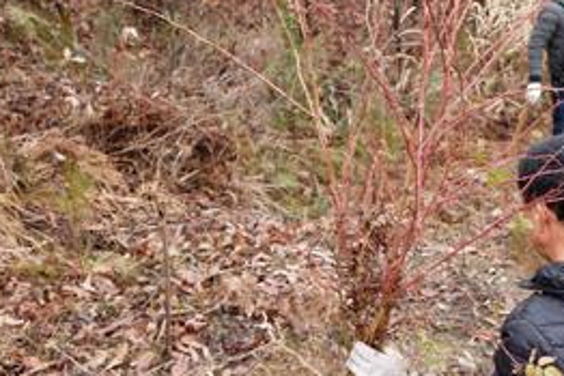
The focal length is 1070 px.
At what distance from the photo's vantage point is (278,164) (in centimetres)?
724

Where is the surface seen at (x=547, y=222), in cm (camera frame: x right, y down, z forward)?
(62, 8, 246)

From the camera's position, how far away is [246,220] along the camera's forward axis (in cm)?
632

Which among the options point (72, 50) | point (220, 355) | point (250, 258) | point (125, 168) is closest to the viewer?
point (220, 355)

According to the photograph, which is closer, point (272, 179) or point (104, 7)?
point (272, 179)

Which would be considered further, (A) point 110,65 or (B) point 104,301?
(A) point 110,65

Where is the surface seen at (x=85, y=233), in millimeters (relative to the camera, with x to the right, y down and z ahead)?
(-1034, 244, 5878)

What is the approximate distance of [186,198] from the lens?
6.61 metres

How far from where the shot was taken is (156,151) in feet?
22.2

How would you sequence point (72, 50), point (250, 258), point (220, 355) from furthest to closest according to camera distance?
point (72, 50) → point (250, 258) → point (220, 355)

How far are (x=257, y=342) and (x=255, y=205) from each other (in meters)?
1.83

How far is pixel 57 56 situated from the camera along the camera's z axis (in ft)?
27.1

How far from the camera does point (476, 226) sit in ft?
22.2

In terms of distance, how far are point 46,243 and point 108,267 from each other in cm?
37

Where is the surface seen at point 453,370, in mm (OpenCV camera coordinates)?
(780, 838, 4826)

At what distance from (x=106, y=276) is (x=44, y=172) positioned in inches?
41.1

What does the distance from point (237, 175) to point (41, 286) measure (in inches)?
75.0

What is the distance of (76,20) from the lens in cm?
913

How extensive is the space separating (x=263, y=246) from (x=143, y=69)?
80.9 inches

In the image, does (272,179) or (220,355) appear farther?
(272,179)

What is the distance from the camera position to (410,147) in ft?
9.87

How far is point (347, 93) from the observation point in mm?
8231

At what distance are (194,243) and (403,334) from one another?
1.39 meters
